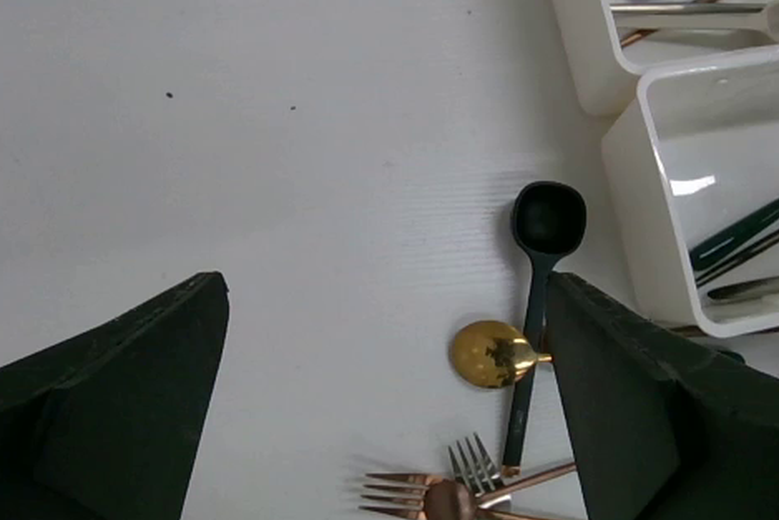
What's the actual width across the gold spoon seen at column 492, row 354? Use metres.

0.044 m

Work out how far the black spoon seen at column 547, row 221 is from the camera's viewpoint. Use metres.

0.403 m

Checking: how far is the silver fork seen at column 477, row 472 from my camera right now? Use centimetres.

38.1 cm

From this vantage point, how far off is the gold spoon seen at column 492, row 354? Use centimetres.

39.1 cm

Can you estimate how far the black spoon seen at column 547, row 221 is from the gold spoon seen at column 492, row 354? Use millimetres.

88 mm

